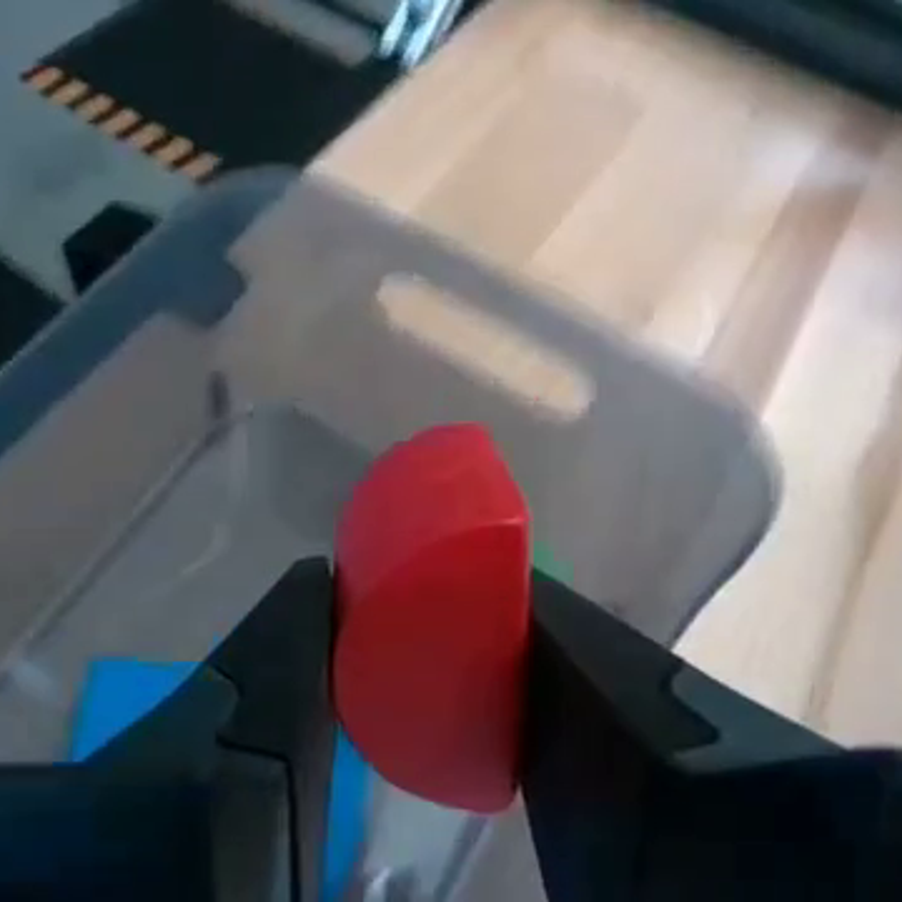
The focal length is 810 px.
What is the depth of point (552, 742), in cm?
8.1
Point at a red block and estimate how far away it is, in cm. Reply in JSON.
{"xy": [429, 650], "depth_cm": 8.7}
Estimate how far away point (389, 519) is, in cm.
9.3
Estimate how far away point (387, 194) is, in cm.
30.2
